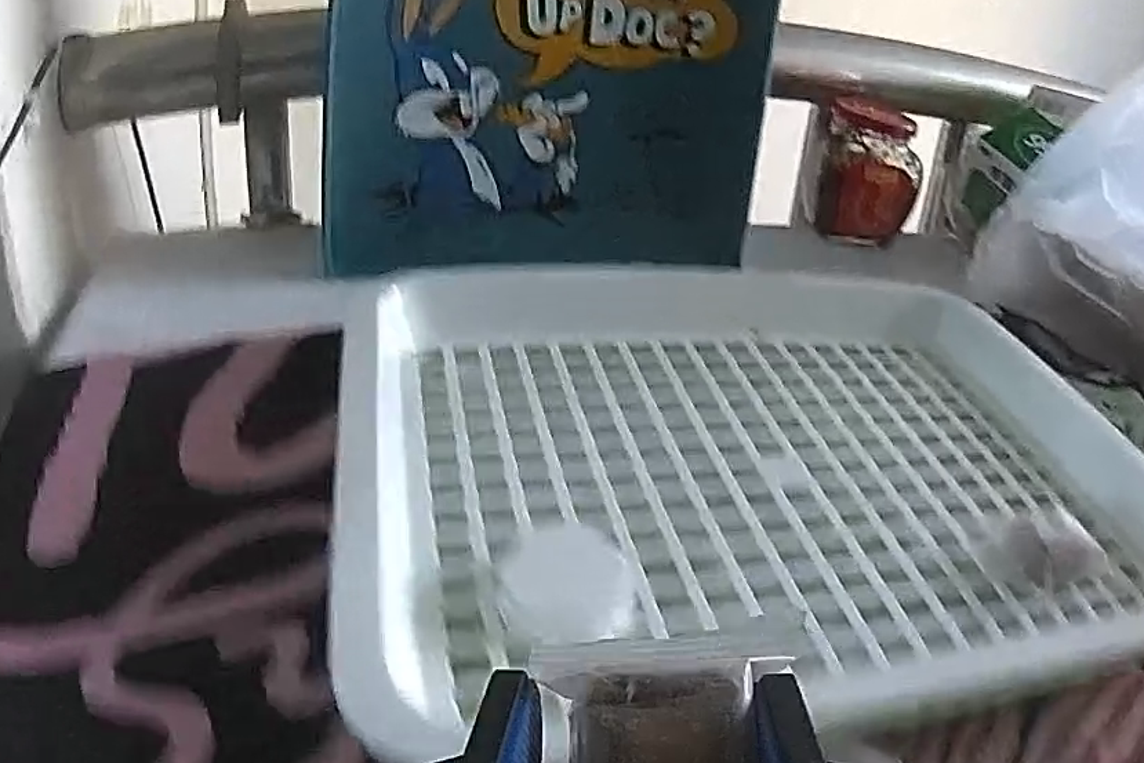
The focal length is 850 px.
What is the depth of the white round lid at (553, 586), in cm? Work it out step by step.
Real size ≈ 4.3 cm
Edges: (493, 598), (641, 571)
Size in the image = √((641 − 493)² + (598 − 571)²) = 150 px
Depth = focal length × real size / size in the image = 850 × 4.3 / 150 = 24.4 cm
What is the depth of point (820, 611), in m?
0.256
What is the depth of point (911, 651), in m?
0.246
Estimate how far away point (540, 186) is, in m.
0.463
